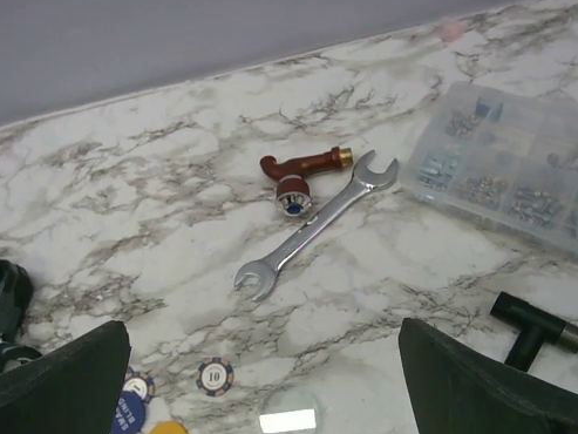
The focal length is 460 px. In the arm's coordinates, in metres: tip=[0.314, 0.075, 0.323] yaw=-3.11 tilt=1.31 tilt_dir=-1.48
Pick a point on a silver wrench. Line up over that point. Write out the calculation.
Silver wrench: pixel (308, 226)
Where the gripper would land: (361, 428)
Offset right in the picture: about -0.038 m
Offset up in the picture: about 0.212 m
Picture right, in the arm's axes = (cos(yaw), sin(yaw)) = (cos(-3.11), sin(-3.11)) = (-1.000, -0.032)
Picture up, in the arm's axes = (-sin(yaw), cos(yaw)) = (0.032, -1.000)
Move = offset right * picture right + offset up * picture up = -0.038 * (-1.000, -0.032) + 0.212 * (0.032, -1.000) = (0.045, -0.211) m
New position = tip + move = (0.314, 0.075) + (0.045, -0.211) = (0.359, -0.136) m
Distance to move = sqrt(0.045^2 + (-0.211)^2) = 0.216 m
Lined up already (within 0.02 m)? 0.216 >= 0.02, so no
